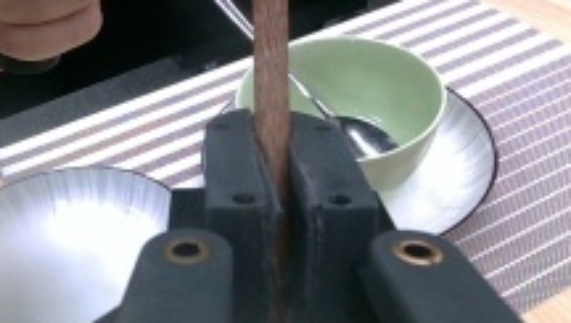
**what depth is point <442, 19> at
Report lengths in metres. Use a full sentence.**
From the viewpoint of this photo, point <442, 19> is 0.537 metres away.

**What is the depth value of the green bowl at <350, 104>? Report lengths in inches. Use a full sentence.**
In this image, the depth of the green bowl at <350, 104> is roughly 15.8 inches.

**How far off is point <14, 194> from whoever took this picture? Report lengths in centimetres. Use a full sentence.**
The estimated depth of point <14, 194> from the camera is 34.8 centimetres.

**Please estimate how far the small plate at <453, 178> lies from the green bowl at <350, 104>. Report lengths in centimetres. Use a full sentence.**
The segment joining the small plate at <453, 178> and the green bowl at <350, 104> has a length of 8.2 centimetres.

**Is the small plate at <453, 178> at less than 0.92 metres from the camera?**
yes

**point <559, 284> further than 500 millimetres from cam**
no

